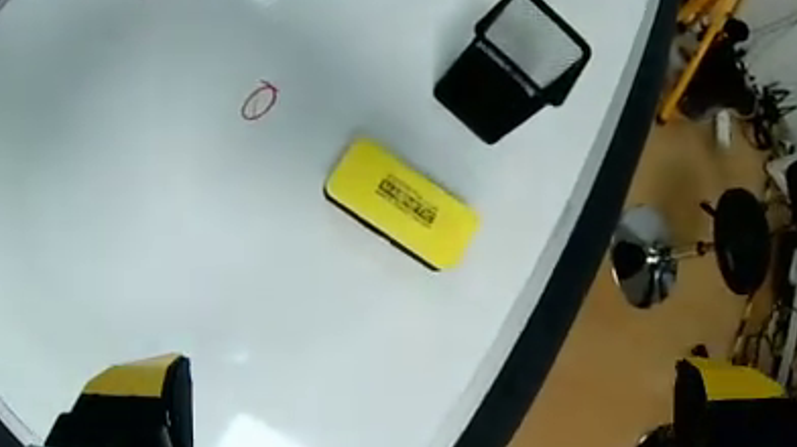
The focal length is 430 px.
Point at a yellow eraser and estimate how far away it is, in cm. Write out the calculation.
Location: (371, 185)
Edges: (340, 163), (464, 247)
Size in pixels = sqrt((464 - 340)^2 + (247 - 163)^2) = 150 px
Real size: about 10.7 cm
Distance = focal length * real size / size in pixels = 430 * 10.7 / 150 = 30.7 cm
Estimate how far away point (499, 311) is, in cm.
33.2
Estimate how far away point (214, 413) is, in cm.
23.9
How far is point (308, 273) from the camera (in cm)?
29.0
